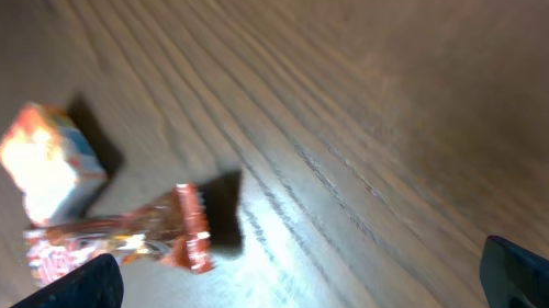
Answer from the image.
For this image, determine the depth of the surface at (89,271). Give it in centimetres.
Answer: Roughly 8.6 centimetres
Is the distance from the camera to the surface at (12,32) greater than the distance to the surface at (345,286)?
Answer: Yep
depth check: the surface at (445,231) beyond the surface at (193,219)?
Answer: Nope
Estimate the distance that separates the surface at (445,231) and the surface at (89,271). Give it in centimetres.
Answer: Roughly 14.3 centimetres
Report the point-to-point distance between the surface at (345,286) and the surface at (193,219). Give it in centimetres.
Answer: Roughly 8.7 centimetres
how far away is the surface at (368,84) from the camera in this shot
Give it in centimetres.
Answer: Roughly 17.6 centimetres
